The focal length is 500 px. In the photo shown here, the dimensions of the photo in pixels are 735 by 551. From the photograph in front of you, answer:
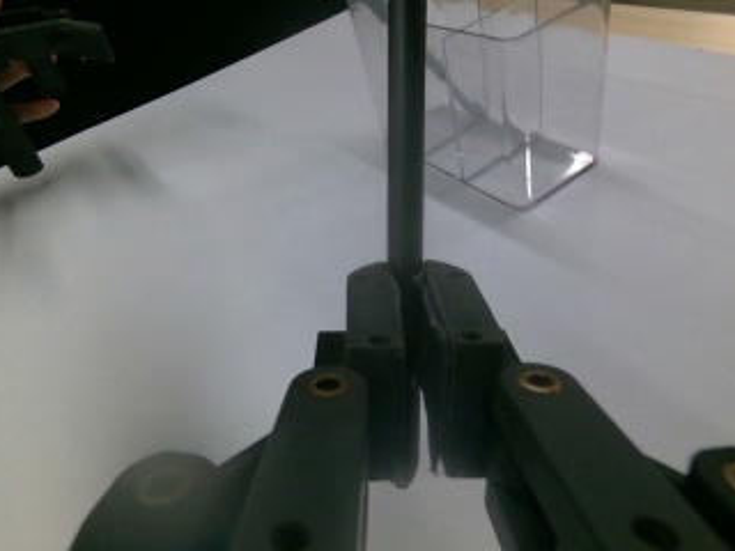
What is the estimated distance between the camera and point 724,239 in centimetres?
20.3

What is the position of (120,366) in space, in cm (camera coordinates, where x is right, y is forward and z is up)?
(-12.1, 24.3, -4.5)

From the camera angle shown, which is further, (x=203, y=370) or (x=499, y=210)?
(x=499, y=210)

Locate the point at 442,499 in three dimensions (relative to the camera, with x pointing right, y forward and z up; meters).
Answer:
(0.024, 0.159, -0.071)

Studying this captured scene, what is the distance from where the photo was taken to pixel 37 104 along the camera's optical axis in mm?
390

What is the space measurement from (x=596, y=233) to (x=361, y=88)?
0.818 ft

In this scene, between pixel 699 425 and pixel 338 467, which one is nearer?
pixel 338 467

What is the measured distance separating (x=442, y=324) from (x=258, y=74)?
485 millimetres

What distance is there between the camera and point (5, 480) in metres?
0.210

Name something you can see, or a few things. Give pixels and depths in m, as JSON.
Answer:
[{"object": "dark stick", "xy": [405, 138], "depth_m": 0.082}]

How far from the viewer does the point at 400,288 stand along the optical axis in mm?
89

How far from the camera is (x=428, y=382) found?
0.274 ft

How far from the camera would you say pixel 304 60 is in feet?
1.614

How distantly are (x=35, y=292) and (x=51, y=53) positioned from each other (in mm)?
176

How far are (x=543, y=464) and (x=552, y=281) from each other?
0.168 meters

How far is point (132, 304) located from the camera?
27.6cm

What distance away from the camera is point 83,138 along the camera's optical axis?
0.494 metres

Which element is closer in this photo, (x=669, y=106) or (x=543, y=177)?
(x=543, y=177)
